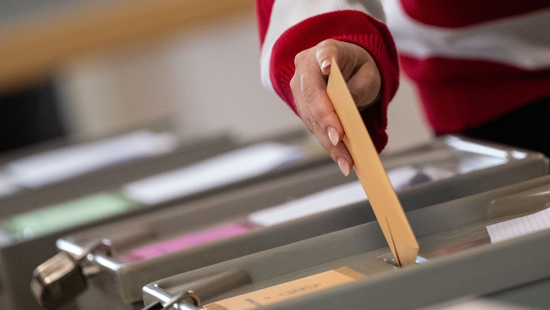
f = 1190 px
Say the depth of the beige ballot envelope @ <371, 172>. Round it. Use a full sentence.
From the look of it, the beige ballot envelope @ <371, 172> is 35 inches from the camera.

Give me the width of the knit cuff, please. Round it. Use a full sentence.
To fit around the knit cuff, the fingers should spread 4 inches.

